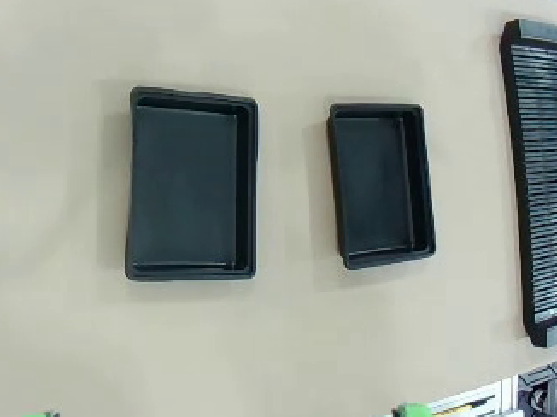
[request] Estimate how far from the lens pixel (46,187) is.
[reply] 22.5 inches
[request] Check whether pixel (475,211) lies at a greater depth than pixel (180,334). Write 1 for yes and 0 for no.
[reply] 1
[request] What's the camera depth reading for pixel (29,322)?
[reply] 22.1 inches
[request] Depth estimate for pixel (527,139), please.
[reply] 33.6 inches
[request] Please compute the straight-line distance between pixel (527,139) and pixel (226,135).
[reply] 18.3 inches
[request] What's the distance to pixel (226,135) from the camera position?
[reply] 25.9 inches
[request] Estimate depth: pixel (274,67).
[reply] 27.1 inches
